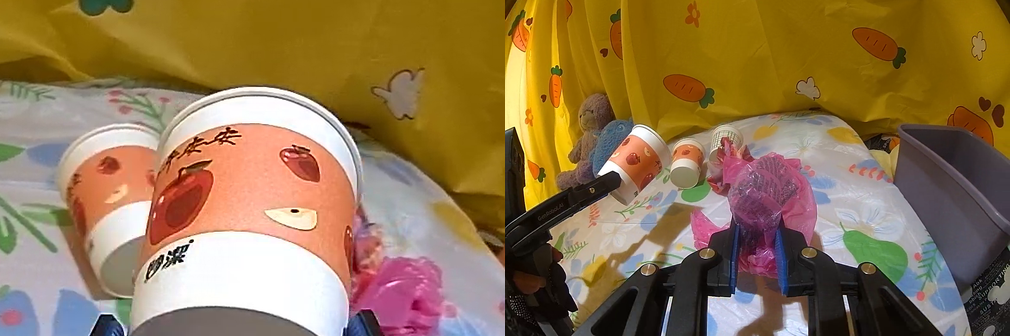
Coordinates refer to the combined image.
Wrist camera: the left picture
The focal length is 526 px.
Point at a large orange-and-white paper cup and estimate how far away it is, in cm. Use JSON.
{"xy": [243, 253], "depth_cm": 11.2}
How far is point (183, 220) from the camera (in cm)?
12.5
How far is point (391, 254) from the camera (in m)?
0.386
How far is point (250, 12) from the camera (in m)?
0.451
